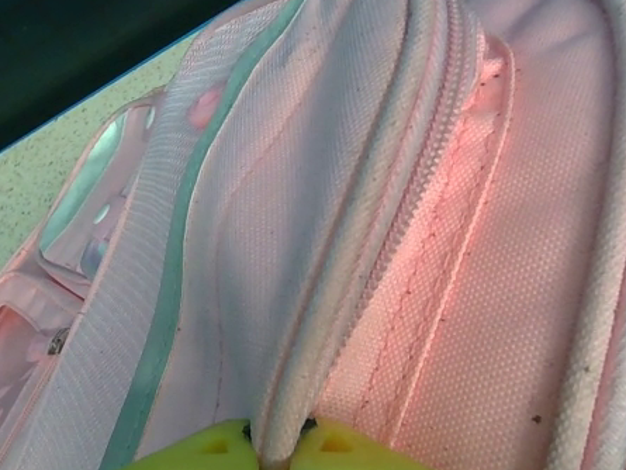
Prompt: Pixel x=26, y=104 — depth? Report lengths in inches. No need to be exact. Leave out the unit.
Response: 19

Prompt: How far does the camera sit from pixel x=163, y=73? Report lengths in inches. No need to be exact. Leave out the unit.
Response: 19

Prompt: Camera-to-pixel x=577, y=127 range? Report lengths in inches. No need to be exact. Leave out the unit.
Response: 4

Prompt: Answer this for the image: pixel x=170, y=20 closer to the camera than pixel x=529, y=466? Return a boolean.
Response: False

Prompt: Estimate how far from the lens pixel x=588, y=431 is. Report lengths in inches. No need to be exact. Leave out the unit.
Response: 3

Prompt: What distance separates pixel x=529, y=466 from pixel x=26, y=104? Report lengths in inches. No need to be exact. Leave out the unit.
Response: 21

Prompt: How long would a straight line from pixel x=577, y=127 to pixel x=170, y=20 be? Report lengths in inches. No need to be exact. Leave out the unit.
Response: 18

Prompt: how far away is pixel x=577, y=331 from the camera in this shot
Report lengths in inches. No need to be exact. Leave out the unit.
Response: 4

